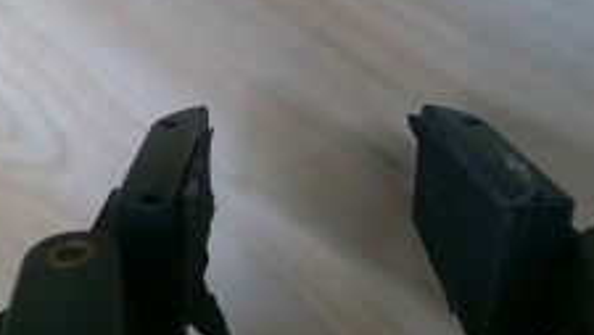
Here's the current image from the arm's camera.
Based on this photo, what's the distance between pixel (x=418, y=323) and pixel (x=180, y=309) (meters)? Round it.
=> 0.07 m
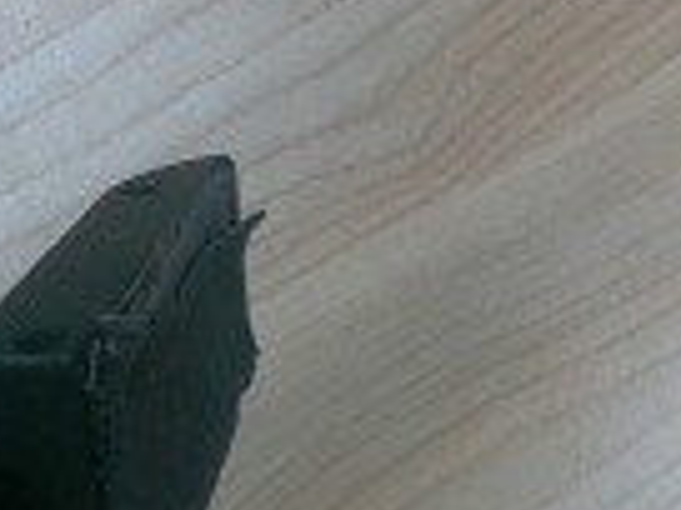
Based on this photo, what's the distance between pixel (x=137, y=412) and pixel (x=583, y=447) (meters)? Round it.
=> 0.10 m
